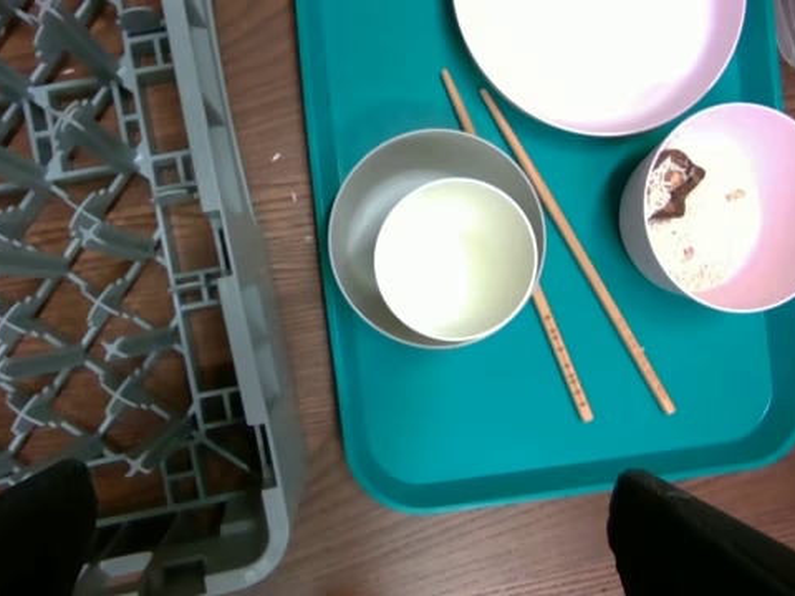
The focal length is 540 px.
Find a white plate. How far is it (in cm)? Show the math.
Position in the image: (605, 65)
Edge pixels: (481, 67), (724, 67)
Size in pixels = 724 - 481 = 243 px
True size ≈ 15.3 cm
Depth = focal length * true size / size in pixels = 540 * 15.3 / 243 = 34.0 cm
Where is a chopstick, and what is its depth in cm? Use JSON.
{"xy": [545, 315], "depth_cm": 34.0}
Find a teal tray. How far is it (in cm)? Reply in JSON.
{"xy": [464, 436], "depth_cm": 34.1}
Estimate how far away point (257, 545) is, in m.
0.25
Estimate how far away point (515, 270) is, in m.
0.25
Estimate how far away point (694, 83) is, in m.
0.34
